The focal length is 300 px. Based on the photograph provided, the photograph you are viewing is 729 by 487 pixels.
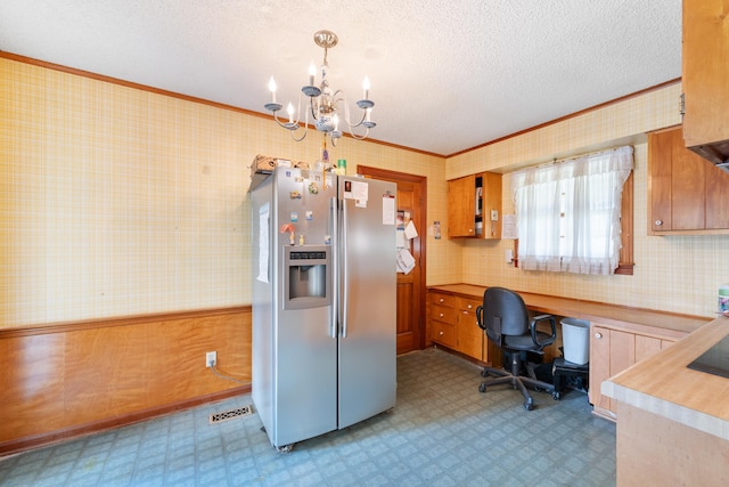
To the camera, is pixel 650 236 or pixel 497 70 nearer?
pixel 497 70

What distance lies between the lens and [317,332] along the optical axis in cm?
202

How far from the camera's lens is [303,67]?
2084mm

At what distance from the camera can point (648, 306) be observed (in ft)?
8.31

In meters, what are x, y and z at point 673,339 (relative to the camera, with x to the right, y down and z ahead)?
(2.01, 0.62, 1.93)

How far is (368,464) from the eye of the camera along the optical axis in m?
1.85

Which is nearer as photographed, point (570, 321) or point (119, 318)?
point (119, 318)

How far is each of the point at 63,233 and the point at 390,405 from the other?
271 cm

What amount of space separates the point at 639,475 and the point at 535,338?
1.66 meters

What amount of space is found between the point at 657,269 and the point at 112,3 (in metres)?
4.14

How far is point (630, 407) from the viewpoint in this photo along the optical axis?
966mm

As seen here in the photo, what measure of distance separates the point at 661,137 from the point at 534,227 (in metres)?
1.32

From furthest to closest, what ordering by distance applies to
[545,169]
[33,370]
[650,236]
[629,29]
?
[545,169]
[650,236]
[33,370]
[629,29]

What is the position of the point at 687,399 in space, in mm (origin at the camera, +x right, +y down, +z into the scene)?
(952, 460, 876)

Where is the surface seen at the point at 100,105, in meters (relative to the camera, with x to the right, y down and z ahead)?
(-1.97, -1.03, 2.22)

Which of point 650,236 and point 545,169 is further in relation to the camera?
point 545,169

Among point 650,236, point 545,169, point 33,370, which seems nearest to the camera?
point 33,370

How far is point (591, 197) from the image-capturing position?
2861mm

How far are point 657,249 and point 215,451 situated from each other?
3.73 m

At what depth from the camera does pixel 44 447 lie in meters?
1.99

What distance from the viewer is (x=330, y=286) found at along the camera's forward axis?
206 cm

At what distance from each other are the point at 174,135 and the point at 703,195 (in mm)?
3920

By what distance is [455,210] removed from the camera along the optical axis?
157 inches
